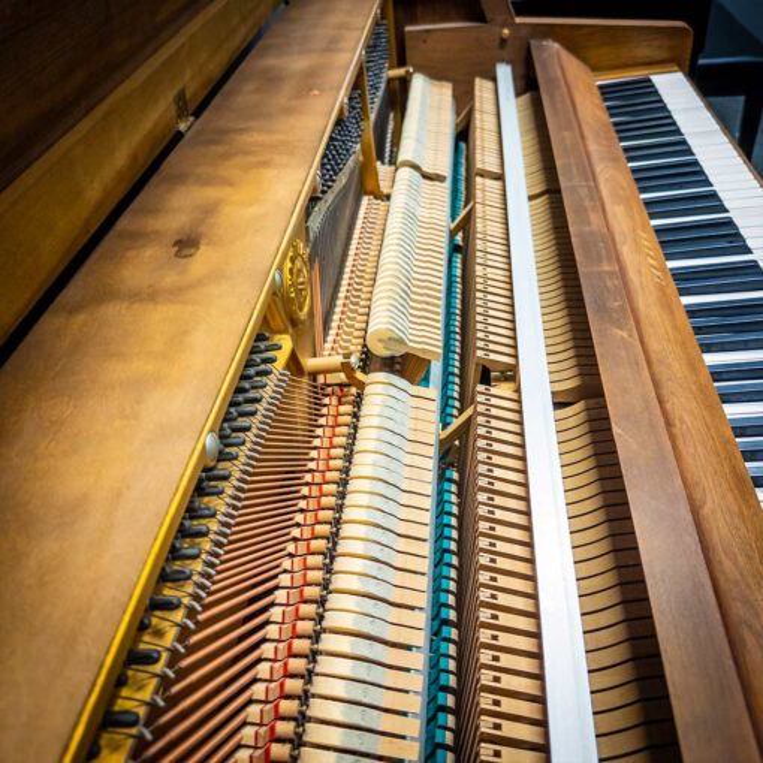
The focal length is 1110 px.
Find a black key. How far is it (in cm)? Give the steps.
Position in the image: (699, 229)
Endpoints: (654, 231), (738, 229)
Span in the image = √((738 - 654)² + (231 - 229)²) = 84 px
Actual span ≈ 9.5 cm
Depth = focal length · actual span / span in the image = 1110 · 9.5 / 84 = 125.5 cm
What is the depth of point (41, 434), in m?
0.85
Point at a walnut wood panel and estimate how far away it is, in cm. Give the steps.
Position in the image: (510, 47)
Endpoints: (406, 53), (690, 41)
Span in the image = √((690 - 406)² + (53 - 41)²) = 284 px
Actual span ≈ 40.1 cm
Depth = focal length · actual span / span in the image = 1110 · 40.1 / 284 = 156.7 cm
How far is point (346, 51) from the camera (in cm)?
130.0
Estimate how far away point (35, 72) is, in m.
0.95
